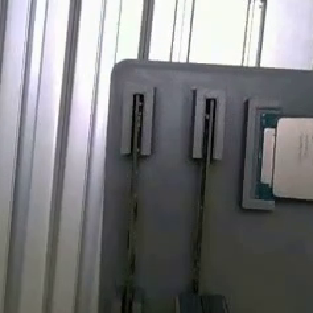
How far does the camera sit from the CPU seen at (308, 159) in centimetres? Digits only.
26.7
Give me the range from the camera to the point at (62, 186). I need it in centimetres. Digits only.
28.9
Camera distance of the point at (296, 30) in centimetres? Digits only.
28.5
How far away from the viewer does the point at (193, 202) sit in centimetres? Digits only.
28.1
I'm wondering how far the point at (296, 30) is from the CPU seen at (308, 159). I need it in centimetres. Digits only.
7.3
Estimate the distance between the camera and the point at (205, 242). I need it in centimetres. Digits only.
28.2
